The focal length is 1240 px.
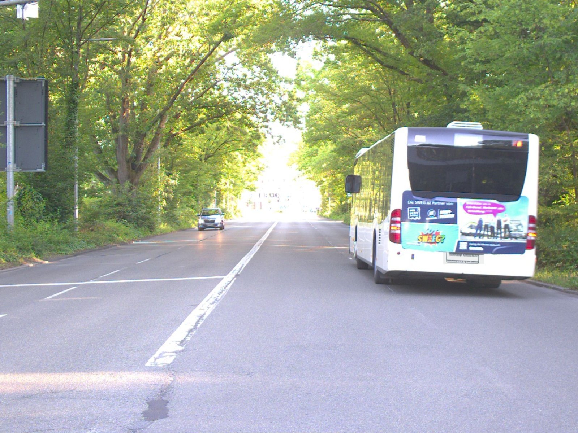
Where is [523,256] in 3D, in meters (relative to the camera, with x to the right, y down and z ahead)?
(3.87, 0.65, 20.42)

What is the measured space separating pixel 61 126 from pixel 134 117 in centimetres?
1790

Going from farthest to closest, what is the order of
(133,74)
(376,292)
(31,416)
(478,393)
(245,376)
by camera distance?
(133,74)
(376,292)
(245,376)
(478,393)
(31,416)

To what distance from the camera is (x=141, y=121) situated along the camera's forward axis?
221 ft

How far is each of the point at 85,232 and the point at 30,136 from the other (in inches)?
346

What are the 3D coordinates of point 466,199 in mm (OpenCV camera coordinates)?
(2924, -277, 20402)

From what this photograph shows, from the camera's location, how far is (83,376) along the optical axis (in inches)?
436

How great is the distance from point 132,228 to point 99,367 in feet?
151

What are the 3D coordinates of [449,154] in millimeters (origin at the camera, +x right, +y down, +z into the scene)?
(2647, -1008, 20385)

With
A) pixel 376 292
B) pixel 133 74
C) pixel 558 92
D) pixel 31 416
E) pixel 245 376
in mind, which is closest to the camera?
pixel 31 416

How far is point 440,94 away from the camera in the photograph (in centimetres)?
4550

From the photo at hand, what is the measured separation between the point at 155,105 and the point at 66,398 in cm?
5916

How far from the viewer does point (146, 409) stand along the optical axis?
9196 millimetres

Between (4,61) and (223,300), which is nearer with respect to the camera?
(223,300)

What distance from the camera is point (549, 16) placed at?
2750 centimetres

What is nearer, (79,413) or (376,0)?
(79,413)

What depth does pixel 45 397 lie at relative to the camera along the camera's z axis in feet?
32.9

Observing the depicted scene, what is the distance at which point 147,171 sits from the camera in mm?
67160

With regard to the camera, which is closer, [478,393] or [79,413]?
[79,413]

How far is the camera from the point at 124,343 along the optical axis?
13.7 metres

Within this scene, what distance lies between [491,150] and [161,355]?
947 cm

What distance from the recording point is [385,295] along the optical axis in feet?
68.9

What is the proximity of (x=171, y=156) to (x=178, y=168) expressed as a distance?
5.11 m
